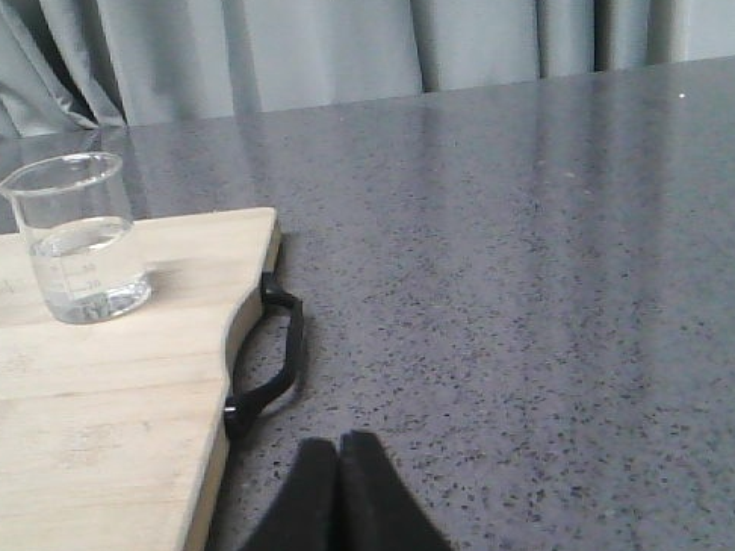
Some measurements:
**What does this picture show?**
It shows a clear beaker of colorless liquid on a light wooden board with a black handle, set on a speckled gray surface in front of pale curtains.

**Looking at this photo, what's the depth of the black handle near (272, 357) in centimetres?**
31.0 cm

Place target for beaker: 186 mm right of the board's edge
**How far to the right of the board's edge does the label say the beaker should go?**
186 mm

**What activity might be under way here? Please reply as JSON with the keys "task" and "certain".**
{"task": "possibly handling a beaker of clear liquid or the wooden tray it rests on", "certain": false}

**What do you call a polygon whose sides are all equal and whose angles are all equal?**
It is called a regular polygon.

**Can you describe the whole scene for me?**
A clear beaker partly filled with a colorless liquid stands on a pale wooden board or tray with a black handle on its side. The board rests on a speckled gray surface that is otherwise mostly empty. Light gray curtains hang in the background, and a dark, blurry shape pokes in at the bottom edge.

